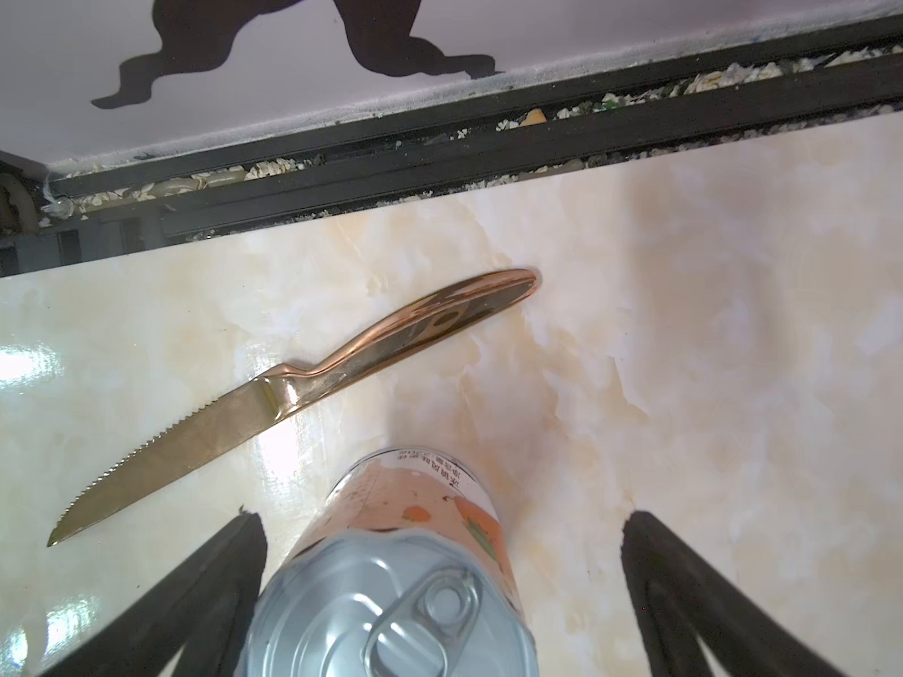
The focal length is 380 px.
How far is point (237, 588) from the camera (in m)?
0.085
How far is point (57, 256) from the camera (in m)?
0.169
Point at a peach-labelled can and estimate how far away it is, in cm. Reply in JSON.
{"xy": [407, 574], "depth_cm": 9.2}
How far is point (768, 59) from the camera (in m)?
0.197
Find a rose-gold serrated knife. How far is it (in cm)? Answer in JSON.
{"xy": [290, 392], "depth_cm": 14.8}
